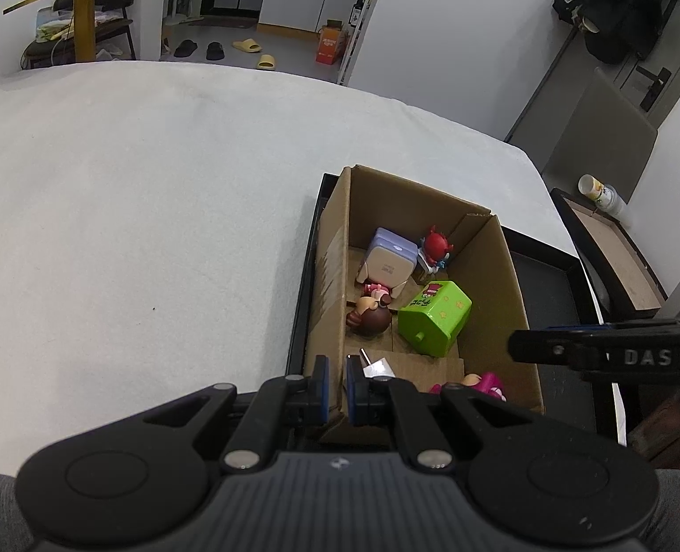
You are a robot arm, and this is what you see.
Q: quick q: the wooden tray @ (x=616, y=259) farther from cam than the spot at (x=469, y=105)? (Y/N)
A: N
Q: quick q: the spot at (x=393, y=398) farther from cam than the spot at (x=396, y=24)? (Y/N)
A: N
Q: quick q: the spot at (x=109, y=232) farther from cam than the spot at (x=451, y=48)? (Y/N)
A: N
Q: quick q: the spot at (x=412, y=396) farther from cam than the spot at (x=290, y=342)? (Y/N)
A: N
